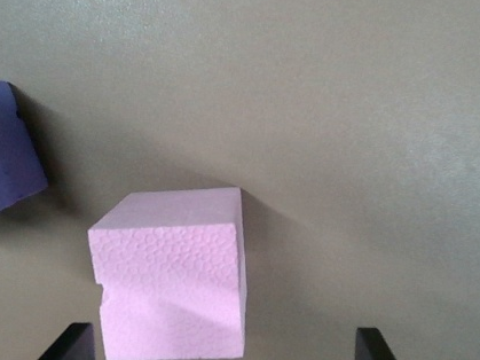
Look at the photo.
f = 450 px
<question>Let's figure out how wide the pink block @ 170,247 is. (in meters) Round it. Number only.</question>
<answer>0.06</answer>
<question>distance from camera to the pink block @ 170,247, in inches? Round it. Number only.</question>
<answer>7</answer>
